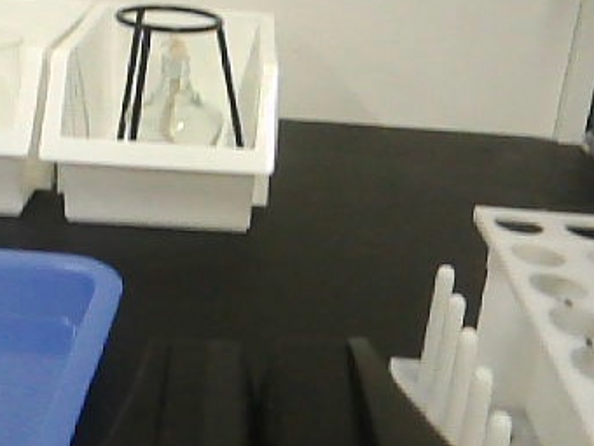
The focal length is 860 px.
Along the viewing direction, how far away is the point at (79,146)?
Around 56 cm.
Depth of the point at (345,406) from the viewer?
Around 10 cm.
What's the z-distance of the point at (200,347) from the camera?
Around 11 cm.
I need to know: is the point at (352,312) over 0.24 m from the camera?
Yes.
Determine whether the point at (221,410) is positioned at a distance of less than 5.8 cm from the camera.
No.
